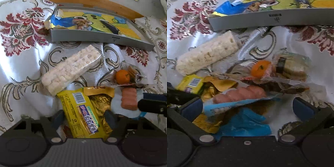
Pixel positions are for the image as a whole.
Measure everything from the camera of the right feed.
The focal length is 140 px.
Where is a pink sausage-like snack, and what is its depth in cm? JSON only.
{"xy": [240, 94], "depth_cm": 16.0}
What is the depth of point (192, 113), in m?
0.102
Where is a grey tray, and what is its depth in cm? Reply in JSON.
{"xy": [290, 21], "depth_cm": 23.4}
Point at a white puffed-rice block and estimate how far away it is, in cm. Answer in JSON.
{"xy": [207, 53], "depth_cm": 23.6}
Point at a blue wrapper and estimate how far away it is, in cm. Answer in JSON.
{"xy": [246, 124], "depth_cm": 13.6}
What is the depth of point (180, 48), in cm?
30.2
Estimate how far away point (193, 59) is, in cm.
23.8
